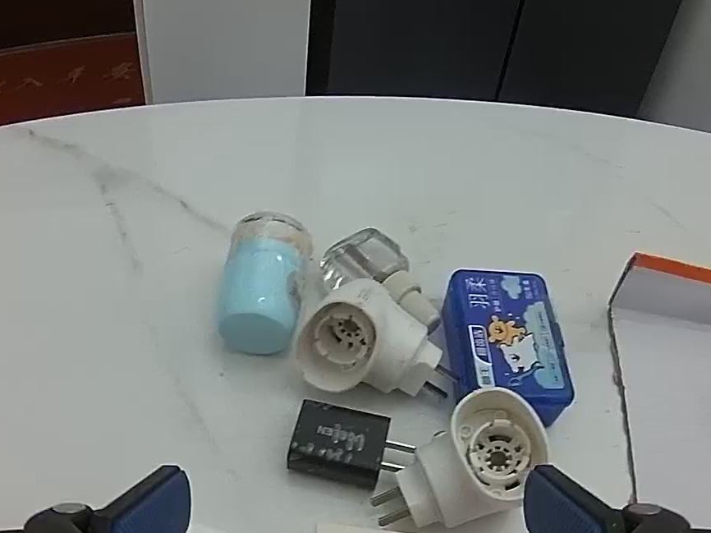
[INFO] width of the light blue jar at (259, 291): 1.7 in
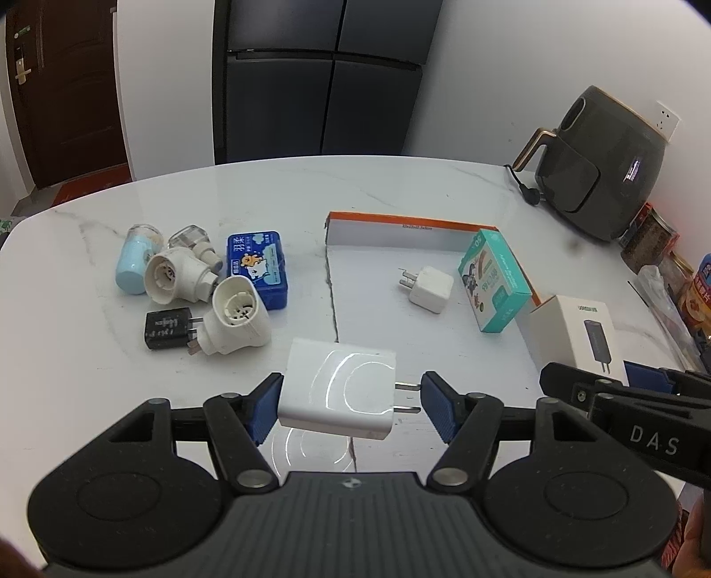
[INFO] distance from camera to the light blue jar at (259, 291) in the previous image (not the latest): 12.1 in
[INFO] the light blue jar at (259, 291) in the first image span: 3.1 in
